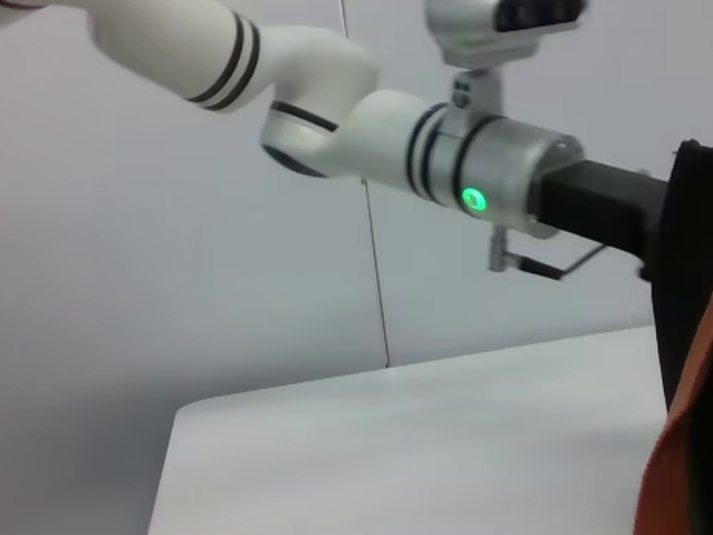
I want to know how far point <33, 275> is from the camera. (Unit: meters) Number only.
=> 0.846
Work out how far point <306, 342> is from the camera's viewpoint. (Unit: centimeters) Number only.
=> 89.2
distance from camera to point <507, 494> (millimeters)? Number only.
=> 631
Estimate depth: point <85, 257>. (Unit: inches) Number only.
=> 33.5
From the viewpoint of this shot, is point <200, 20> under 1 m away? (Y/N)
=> Y.
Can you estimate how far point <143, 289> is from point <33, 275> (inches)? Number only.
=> 3.7
